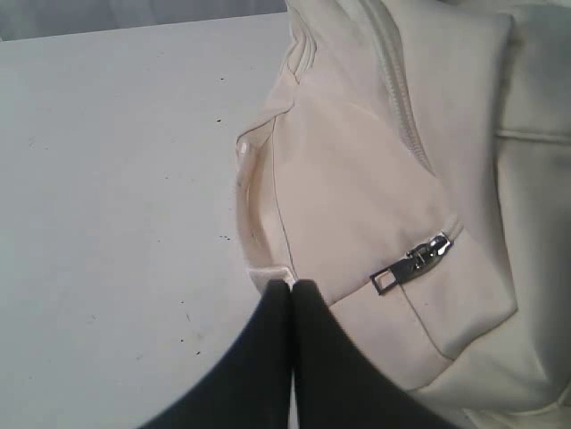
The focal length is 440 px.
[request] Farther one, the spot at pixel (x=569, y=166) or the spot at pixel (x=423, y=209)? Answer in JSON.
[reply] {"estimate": "spot at pixel (x=423, y=209)"}
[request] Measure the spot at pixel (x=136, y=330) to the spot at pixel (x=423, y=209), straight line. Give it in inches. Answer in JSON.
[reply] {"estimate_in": 7.2}
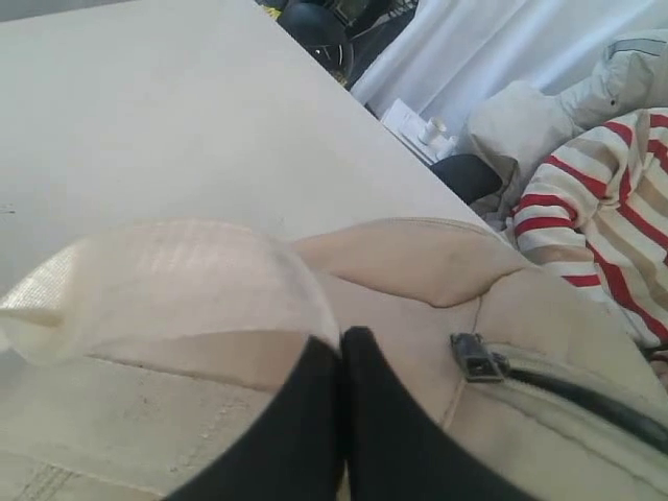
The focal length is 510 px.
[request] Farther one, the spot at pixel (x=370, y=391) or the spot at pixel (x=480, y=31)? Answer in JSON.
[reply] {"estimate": "spot at pixel (x=480, y=31)"}
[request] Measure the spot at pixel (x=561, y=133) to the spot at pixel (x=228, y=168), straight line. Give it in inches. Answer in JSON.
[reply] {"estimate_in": 34.8}
